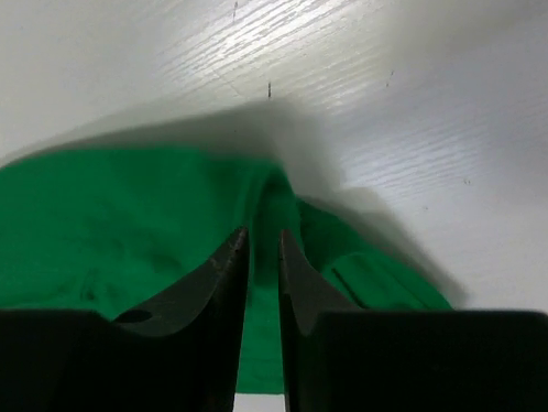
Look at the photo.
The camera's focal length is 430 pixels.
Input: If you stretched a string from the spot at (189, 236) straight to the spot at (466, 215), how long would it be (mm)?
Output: About 139 millimeters.
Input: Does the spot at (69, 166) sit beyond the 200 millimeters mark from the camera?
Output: Yes
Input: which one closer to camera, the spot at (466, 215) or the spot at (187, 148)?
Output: The spot at (466, 215), by the look of it.
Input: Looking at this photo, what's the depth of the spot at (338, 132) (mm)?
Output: Maybe 187 millimeters.
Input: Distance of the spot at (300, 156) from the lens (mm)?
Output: The depth is 201 millimeters.
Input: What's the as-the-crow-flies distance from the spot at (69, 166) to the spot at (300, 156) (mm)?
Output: Estimated: 141 millimeters.
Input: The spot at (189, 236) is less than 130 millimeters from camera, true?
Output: No
